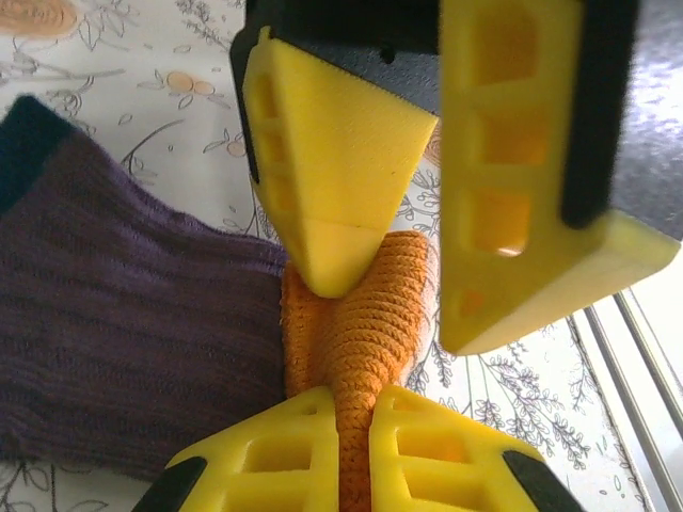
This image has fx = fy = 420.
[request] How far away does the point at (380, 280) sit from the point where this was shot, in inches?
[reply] 4.4
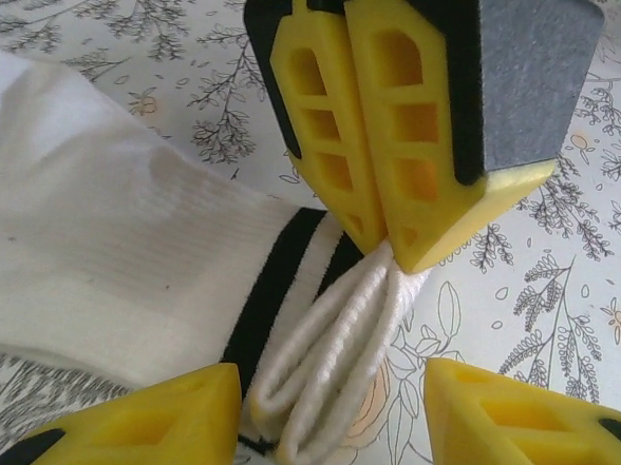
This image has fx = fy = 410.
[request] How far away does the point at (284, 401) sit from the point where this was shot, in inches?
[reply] 3.2
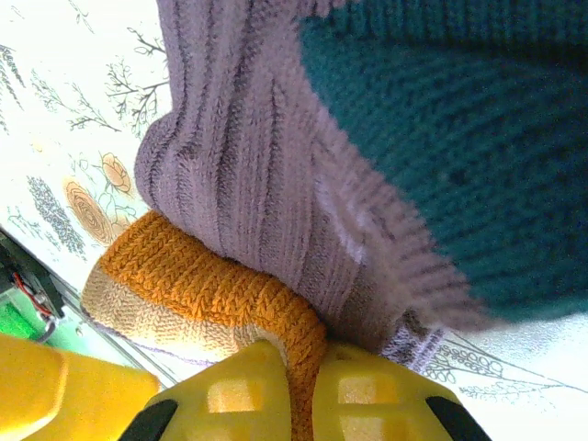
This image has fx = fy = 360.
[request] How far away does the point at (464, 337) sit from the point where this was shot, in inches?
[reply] 3.0
